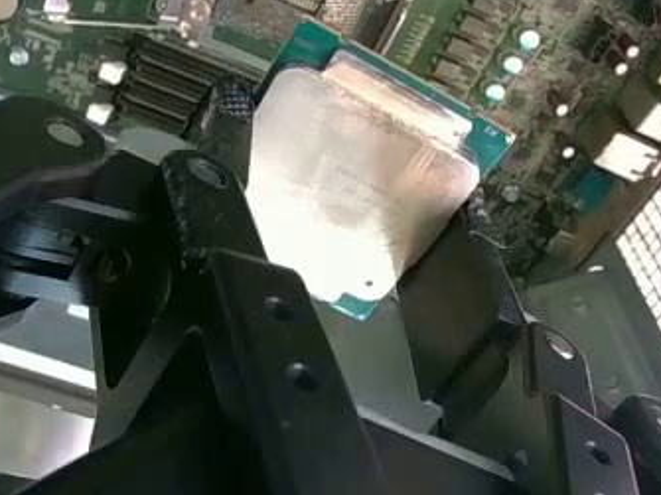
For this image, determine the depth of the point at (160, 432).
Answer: ~2.9 in.
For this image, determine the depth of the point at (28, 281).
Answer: ~3.9 in.
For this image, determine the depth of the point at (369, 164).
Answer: ~5.6 in.
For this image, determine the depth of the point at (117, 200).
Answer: ~4.1 in.
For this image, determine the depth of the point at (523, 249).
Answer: ~15.3 in.
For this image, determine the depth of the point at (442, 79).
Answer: ~13.1 in.
